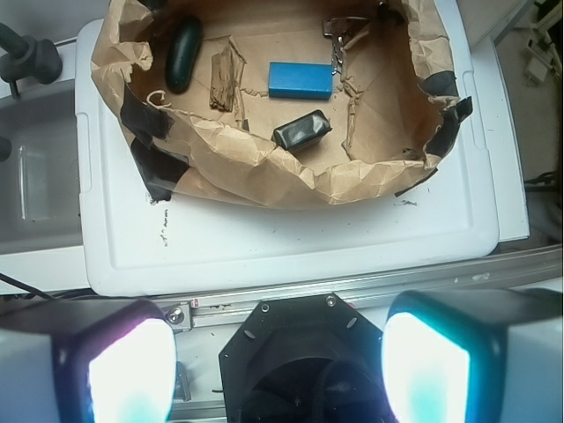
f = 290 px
**Question:** With y measured downward from the top of the image, whose center has the higher y number, the plastic pickle or the brown paper nest?
**Answer:** the brown paper nest

**Question:** In top-left-origin pixel coordinates, is the y of the brown paper nest minus the y of the plastic pickle negative or positive?
**Answer:** positive

**Question:** Advising a photographer using on-camera flash on two matching objects: which risks being overexposed, the brown paper nest or the plastic pickle?
**Answer:** the brown paper nest

